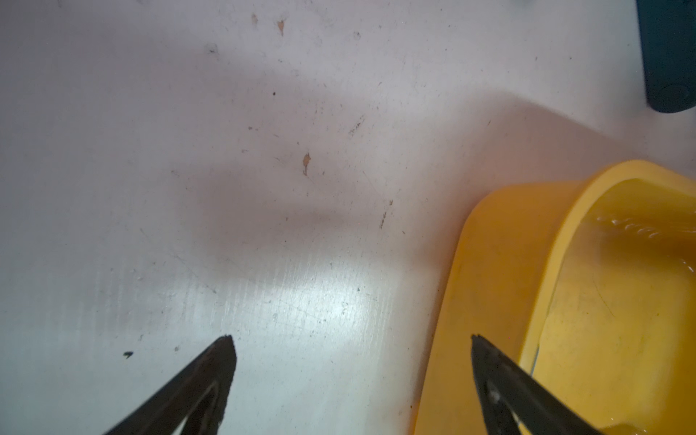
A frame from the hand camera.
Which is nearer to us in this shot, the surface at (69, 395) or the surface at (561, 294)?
surface at (69, 395)
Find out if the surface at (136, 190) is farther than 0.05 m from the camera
Yes.
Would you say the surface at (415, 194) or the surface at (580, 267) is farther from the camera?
surface at (580, 267)
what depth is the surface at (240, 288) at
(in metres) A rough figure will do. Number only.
0.13
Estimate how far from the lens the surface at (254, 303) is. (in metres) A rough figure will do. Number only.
0.13
